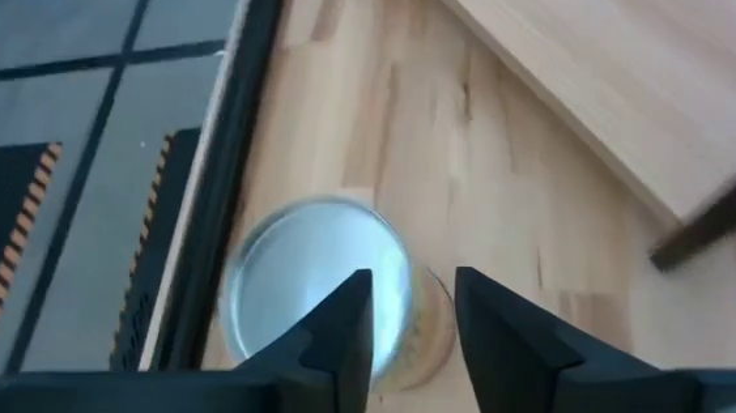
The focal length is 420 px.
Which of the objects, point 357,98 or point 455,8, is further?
point 357,98

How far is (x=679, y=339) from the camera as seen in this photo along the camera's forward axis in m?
0.182

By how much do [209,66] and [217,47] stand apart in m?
0.081

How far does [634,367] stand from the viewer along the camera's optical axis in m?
0.057

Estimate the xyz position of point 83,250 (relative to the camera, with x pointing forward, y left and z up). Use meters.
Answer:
(1.449, 0.975, -0.150)

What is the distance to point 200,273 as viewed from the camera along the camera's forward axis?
258 mm

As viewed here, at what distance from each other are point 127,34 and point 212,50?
49.4 cm

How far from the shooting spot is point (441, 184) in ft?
0.794

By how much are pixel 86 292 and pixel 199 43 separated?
3.199 ft

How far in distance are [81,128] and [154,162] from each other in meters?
0.456

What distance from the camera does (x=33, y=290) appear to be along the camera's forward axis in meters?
1.455

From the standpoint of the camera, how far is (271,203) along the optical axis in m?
0.273

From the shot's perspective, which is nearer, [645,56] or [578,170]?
[645,56]

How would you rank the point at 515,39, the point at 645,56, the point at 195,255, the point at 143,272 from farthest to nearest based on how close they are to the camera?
1. the point at 143,272
2. the point at 195,255
3. the point at 515,39
4. the point at 645,56

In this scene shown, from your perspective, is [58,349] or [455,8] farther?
[58,349]

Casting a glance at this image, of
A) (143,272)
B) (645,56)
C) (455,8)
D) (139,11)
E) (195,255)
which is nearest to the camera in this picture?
(645,56)

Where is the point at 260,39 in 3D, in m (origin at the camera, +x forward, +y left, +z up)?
(0.313, 0.079, 0.122)

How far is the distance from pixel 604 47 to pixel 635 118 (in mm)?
39

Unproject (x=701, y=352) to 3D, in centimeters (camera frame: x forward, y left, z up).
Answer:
(17.8, -14.4, -6.3)

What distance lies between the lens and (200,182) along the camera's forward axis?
279 mm

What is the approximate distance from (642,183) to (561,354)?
0.135 meters

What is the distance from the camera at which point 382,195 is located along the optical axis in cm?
25.1

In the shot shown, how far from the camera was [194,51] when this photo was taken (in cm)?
162.8
